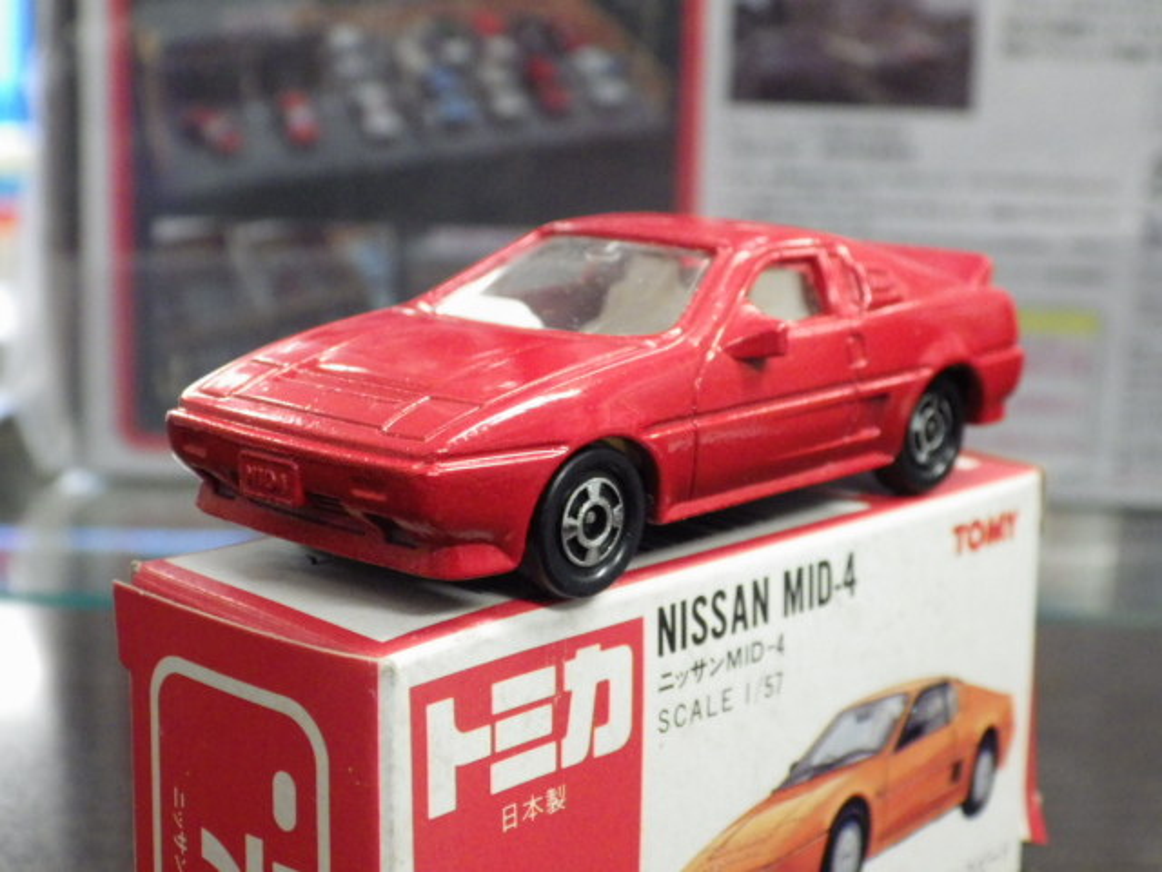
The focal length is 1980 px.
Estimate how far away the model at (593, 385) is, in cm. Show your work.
Opposite edges: (195, 505), (990, 265)
Physical size ≈ 6.7 cm
Size in the image = √((990 - 195)² + (505 - 265)²) = 830 px
Depth = focal length · physical size / size in the image = 1980 · 6.7 / 830 = 16.0 cm
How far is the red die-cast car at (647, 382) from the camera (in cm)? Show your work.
Opposite edges: (198, 508), (992, 262)
Physical size ≈ 6.7 cm
Size in the image = √((992 - 198)² + (508 - 262)²) = 831 px
Depth = focal length · physical size / size in the image = 1980 · 6.7 / 831 = 16.0 cm
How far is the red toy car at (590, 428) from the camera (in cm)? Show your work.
Opposite edges: (203, 509), (994, 266)
Physical size ≈ 6.7 cm
Size in the image = √((994 - 203)² + (509 - 266)²) = 827 px
Depth = focal length · physical size / size in the image = 1980 · 6.7 / 827 = 16.0 cm
